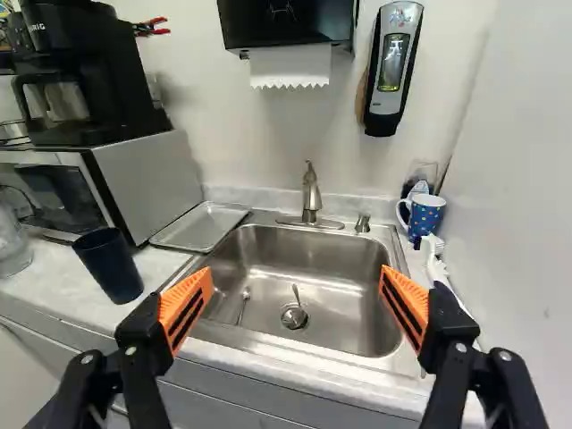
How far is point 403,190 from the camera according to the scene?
714 mm

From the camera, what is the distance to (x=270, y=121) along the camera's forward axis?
76.5 cm

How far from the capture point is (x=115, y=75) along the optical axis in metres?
0.555

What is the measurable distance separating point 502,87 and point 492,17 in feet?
0.724

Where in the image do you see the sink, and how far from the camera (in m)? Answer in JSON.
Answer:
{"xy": [361, 307], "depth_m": 0.713}

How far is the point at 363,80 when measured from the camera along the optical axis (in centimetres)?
63.8

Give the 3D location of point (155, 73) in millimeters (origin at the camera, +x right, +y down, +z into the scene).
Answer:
(-514, -555, 769)

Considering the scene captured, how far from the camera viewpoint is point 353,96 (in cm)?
66.9

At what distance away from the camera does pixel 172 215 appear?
771 mm

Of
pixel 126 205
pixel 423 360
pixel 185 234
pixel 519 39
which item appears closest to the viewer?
pixel 423 360

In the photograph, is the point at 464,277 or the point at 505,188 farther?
the point at 464,277

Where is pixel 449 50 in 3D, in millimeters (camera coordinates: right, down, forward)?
(407, -457, 542)

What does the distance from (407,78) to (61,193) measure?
0.987m

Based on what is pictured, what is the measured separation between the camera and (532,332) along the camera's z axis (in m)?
0.296

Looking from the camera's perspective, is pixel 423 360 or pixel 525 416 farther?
pixel 423 360

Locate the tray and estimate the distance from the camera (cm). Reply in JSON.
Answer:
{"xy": [201, 225], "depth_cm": 81.3}

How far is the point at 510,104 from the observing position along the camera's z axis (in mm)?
398

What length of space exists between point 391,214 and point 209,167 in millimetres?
769

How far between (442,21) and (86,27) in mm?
871

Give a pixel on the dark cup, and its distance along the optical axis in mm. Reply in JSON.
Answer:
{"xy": [109, 265], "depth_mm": 447}
